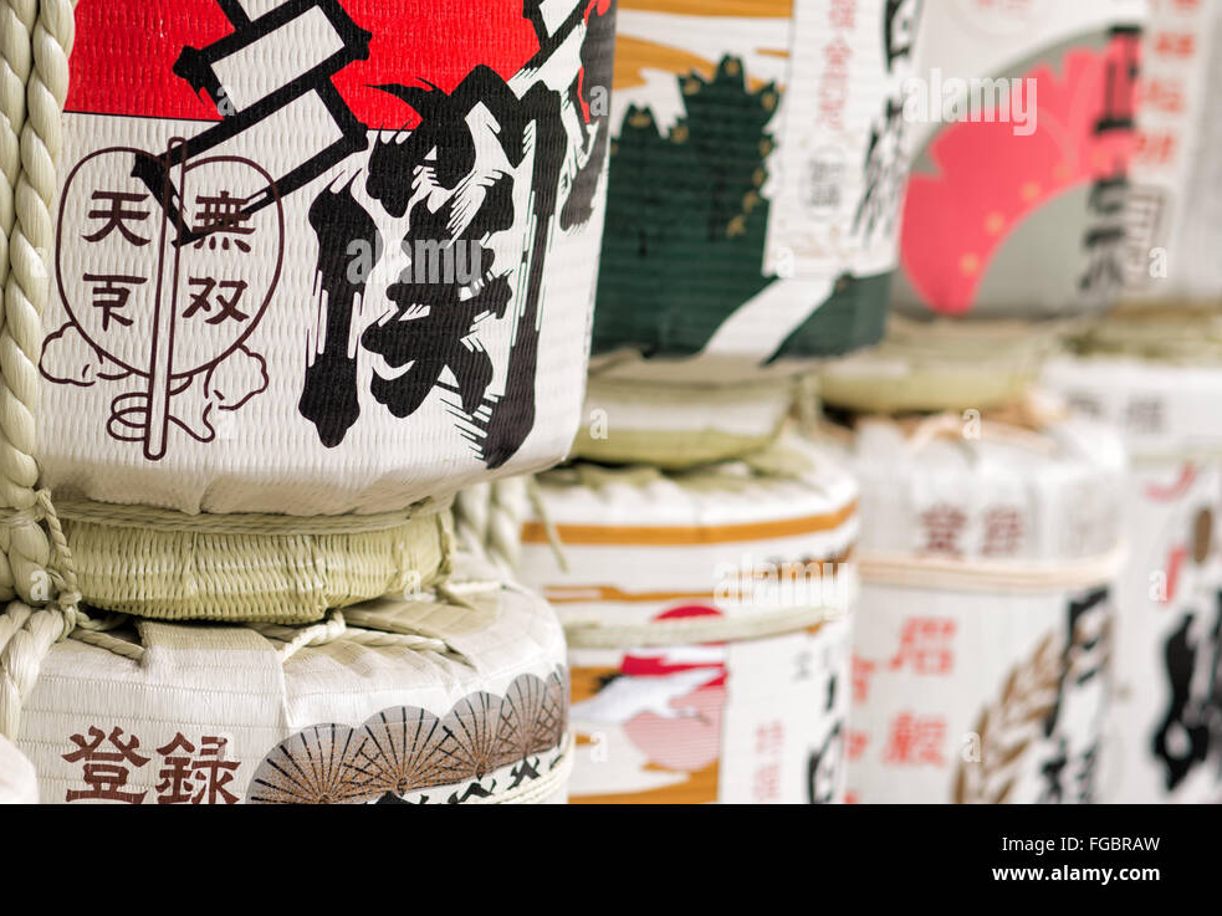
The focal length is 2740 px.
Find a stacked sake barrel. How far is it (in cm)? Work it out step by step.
Pixel: (983, 609)
Endpoints: (970, 803), (993, 419)
Span in pixels = sqrt((993 - 970)^2 + (803 - 419)^2) = 385 px
True span ≈ 46.0 cm
Depth = focal length * true span / span in pixels = 2740 * 46.0 / 385 = 327.4 cm
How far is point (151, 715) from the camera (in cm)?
230.0
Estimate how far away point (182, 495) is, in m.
2.312
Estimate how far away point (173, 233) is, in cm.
226.3
